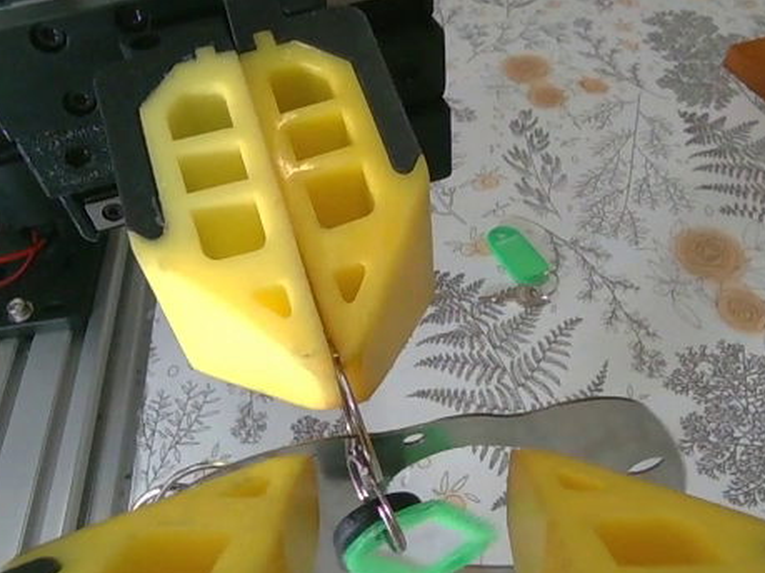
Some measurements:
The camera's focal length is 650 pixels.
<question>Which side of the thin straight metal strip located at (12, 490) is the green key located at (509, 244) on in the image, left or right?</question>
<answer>right</answer>
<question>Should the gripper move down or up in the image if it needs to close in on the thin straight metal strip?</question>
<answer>down</answer>
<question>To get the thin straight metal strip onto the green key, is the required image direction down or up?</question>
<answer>up</answer>
